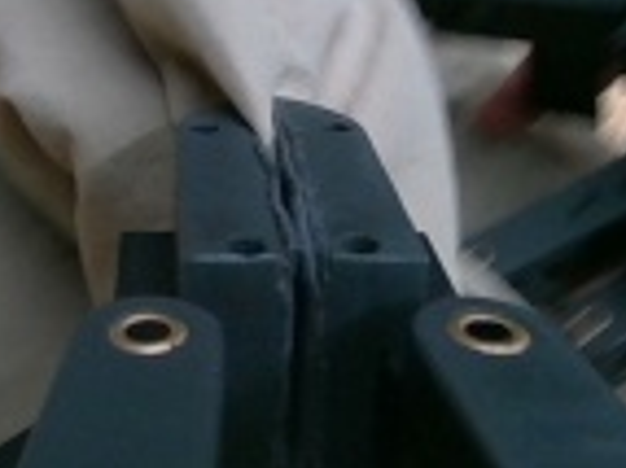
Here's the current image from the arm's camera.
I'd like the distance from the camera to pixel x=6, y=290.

172 mm

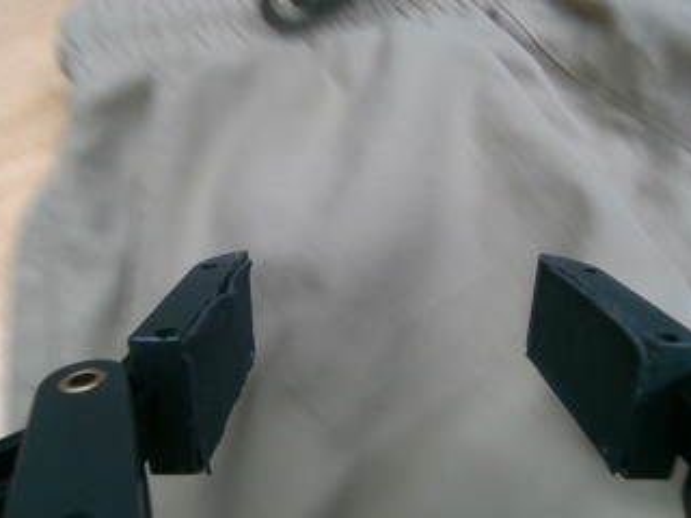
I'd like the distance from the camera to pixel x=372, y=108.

182 mm

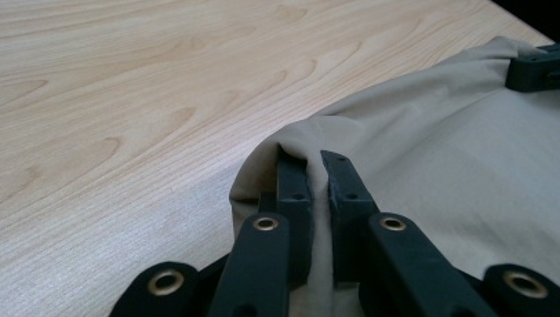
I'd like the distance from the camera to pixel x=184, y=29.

246 mm

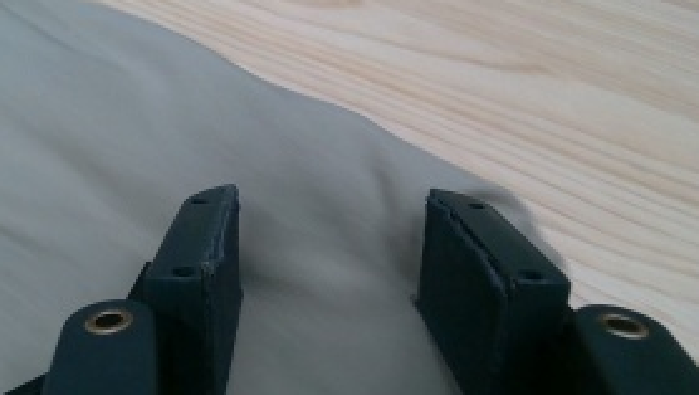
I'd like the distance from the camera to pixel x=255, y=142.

149 mm

